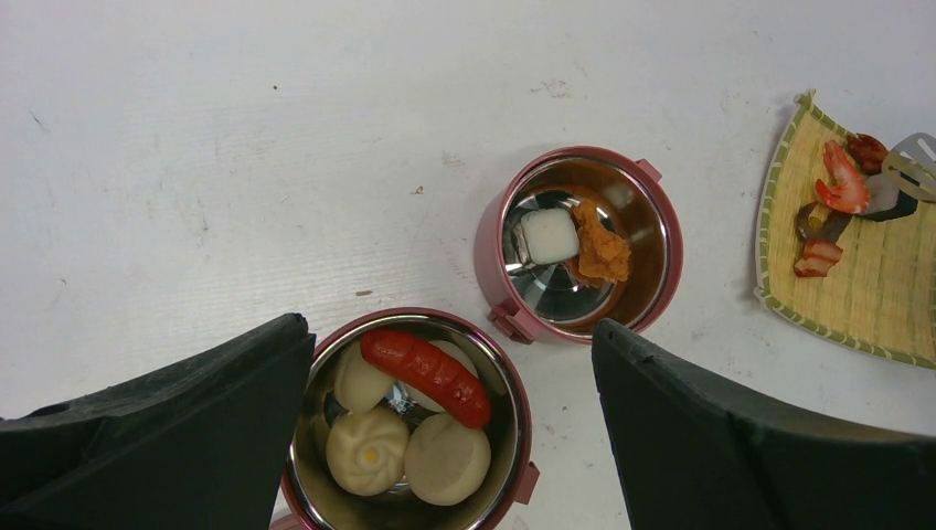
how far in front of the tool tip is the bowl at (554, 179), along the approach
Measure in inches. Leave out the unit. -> 8.4
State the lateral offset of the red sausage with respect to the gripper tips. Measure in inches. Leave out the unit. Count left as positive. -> 1.4
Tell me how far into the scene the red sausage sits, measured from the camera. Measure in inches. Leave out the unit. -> 11.1
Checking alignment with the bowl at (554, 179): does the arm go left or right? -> right
